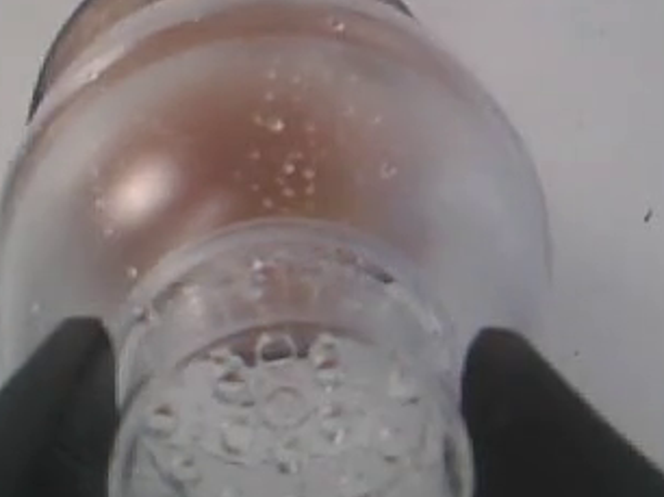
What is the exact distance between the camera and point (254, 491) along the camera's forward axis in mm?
95

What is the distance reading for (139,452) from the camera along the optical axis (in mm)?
98

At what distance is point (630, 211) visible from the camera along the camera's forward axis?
38.0 centimetres

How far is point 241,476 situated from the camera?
0.096 m

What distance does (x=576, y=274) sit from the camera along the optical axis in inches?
14.91

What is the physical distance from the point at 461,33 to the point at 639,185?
77mm

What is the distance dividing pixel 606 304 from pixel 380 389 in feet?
0.965

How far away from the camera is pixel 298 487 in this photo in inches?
3.80

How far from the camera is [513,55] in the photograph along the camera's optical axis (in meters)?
0.372

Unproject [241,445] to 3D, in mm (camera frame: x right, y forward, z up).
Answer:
(-7, 98, -17)

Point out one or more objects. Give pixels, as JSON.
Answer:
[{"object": "small clear dome lid", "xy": [270, 220]}]

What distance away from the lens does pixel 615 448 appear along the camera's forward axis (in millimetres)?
93

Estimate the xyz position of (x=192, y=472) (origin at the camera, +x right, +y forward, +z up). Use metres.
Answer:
(-0.011, 0.095, -0.018)
